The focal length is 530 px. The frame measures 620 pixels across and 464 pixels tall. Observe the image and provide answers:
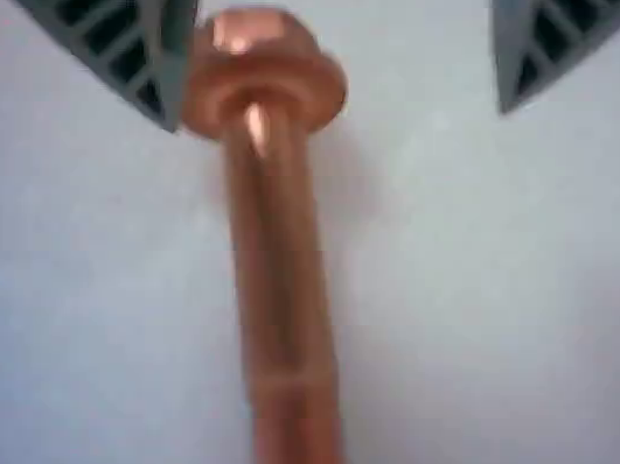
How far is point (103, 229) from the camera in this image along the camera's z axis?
0.17 m

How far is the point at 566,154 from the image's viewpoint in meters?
0.15

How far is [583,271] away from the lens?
17.8cm

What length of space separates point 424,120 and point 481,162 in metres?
0.02

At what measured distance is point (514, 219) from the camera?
0.549 ft

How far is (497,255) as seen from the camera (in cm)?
17.5

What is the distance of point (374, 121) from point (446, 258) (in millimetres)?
55

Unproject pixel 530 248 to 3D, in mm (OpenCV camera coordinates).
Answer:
(72, 5, 173)

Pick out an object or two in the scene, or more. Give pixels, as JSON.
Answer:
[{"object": "copper bolt", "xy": [272, 283]}]

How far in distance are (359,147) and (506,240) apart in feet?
0.19

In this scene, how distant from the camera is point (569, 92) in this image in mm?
145

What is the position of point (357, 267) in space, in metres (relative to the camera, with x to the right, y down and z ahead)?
(0.016, 0.012, 0.178)

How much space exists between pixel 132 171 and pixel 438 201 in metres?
0.09

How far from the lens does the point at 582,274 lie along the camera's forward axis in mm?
178

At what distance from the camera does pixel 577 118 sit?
0.489ft
